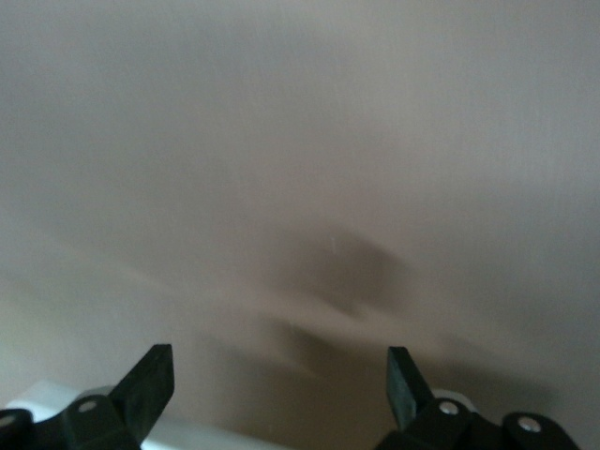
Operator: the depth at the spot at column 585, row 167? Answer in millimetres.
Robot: It's about 144 mm away.
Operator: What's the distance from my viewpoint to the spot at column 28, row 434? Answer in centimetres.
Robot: The spot at column 28, row 434 sits about 10.1 cm away.
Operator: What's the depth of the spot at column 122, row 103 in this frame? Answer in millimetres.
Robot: Maybe 185 mm.
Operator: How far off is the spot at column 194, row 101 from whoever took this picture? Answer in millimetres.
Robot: 175 mm from the camera.
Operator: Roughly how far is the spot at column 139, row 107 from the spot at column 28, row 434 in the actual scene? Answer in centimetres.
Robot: roughly 14.5 cm
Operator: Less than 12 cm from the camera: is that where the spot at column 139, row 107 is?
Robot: no
